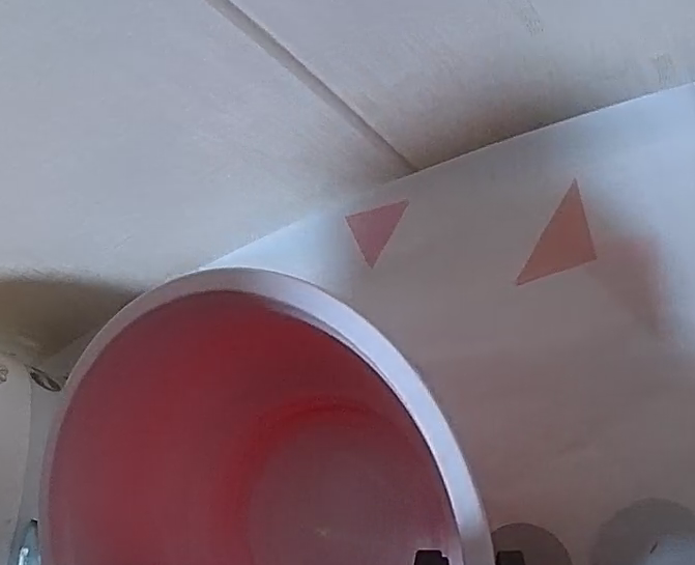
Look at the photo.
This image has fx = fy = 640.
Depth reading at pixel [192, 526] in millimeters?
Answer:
161mm
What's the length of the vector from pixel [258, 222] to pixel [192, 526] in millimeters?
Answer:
138mm
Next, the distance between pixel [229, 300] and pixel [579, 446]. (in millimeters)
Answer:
89mm
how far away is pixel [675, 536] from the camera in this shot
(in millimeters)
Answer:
117mm
